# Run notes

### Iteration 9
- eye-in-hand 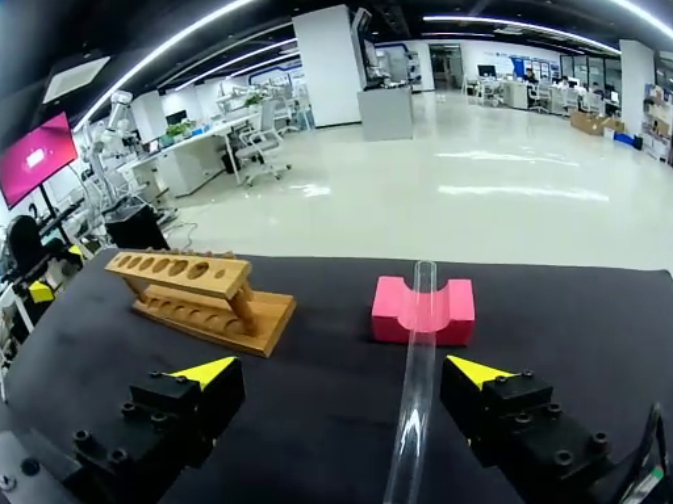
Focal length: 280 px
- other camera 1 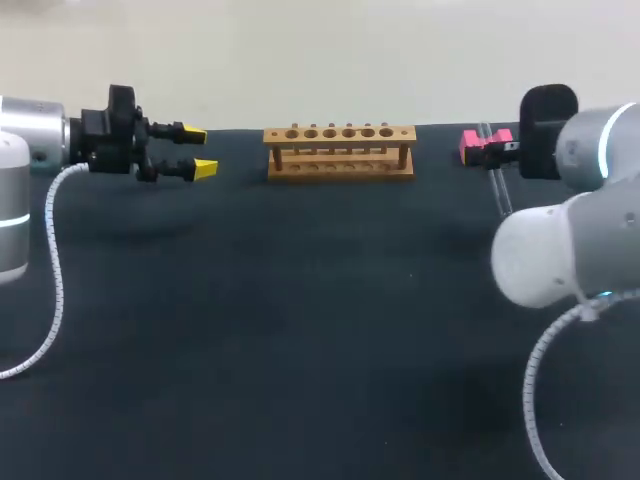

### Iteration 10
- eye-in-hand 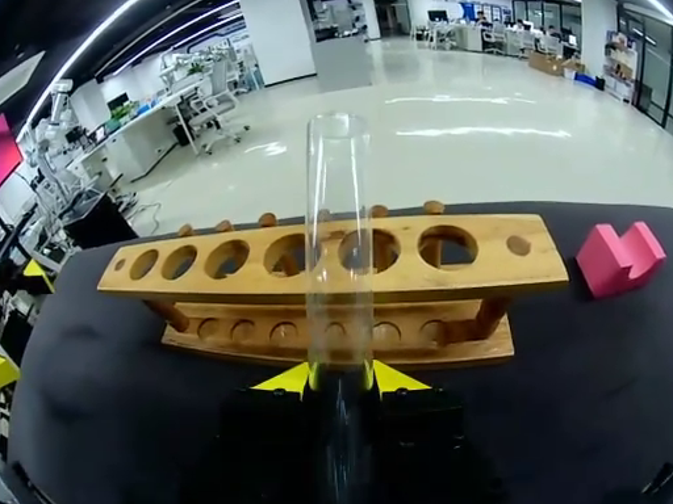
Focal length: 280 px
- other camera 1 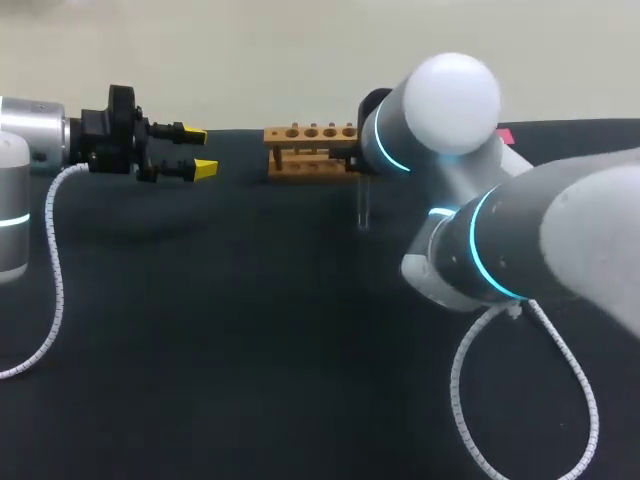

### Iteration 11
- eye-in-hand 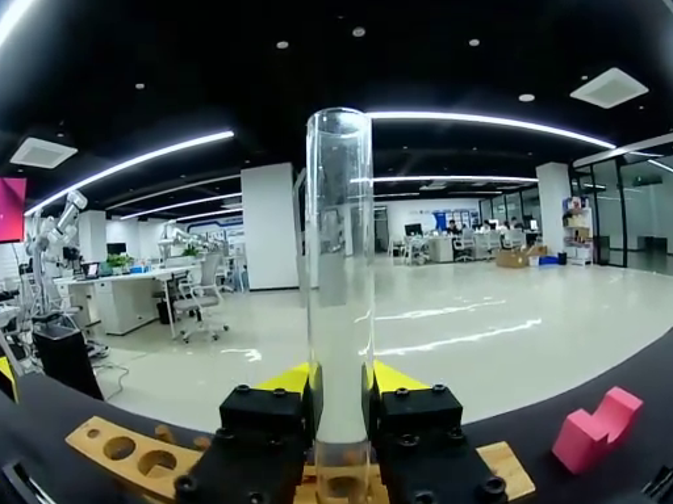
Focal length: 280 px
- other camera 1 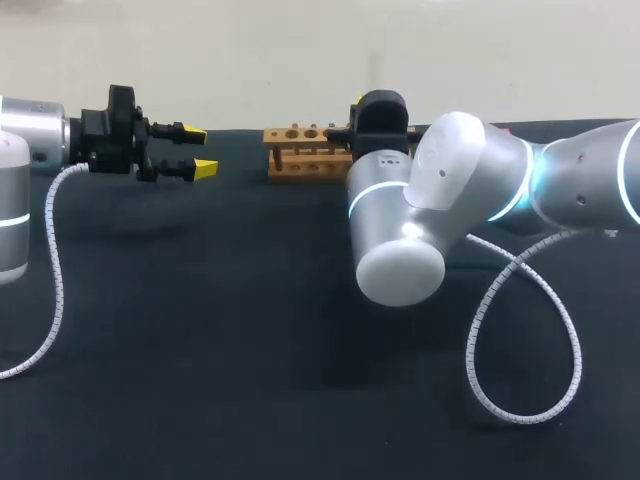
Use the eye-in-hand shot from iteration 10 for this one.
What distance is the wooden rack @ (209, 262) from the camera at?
0.12 metres
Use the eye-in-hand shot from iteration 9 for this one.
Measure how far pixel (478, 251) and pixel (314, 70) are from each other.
4.30 metres
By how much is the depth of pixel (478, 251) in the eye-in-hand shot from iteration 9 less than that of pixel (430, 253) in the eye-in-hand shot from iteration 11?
4.17 metres
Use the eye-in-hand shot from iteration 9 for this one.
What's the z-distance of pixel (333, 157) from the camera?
3.24 metres
